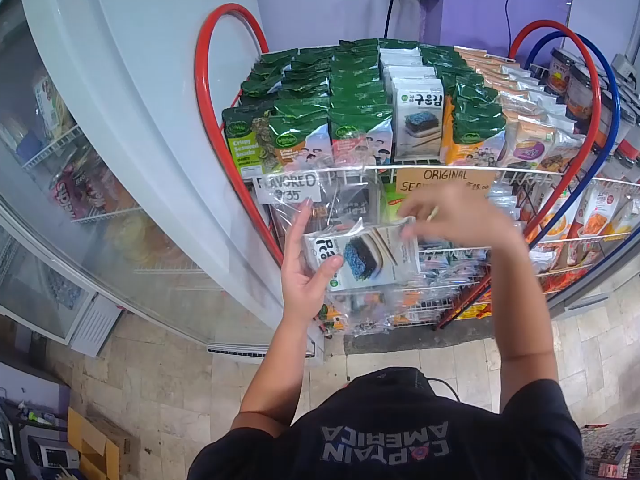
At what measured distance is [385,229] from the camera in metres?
0.322

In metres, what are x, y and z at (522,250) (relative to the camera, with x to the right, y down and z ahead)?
(0.220, 0.011, 0.241)

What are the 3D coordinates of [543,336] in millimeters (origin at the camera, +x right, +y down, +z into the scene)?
(298, 131, 262)

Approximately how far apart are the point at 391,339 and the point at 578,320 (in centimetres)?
145.6

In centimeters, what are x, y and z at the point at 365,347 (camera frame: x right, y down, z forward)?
(24.6, 58.9, 142.4)

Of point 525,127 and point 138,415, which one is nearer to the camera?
point 525,127

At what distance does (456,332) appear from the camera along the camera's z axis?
1354 millimetres

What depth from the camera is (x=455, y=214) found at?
0.825 feet

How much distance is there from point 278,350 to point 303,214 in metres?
0.198

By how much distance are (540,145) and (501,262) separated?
0.246 metres

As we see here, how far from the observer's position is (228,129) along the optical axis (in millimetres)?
394

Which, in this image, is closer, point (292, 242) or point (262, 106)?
point (292, 242)

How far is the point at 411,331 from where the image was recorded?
1.436 m

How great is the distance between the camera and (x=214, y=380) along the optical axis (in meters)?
1.396

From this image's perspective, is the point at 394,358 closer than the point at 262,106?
No

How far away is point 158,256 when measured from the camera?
696 millimetres

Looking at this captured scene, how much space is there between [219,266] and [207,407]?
1405mm

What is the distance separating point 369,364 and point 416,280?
0.751 metres

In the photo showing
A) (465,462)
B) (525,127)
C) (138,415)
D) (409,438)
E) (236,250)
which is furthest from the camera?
(138,415)

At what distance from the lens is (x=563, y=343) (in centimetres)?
118.4

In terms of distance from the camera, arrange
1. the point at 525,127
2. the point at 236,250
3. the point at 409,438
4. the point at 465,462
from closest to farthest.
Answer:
the point at 465,462
the point at 409,438
the point at 525,127
the point at 236,250

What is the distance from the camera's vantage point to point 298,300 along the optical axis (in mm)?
349

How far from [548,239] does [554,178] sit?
0.278m
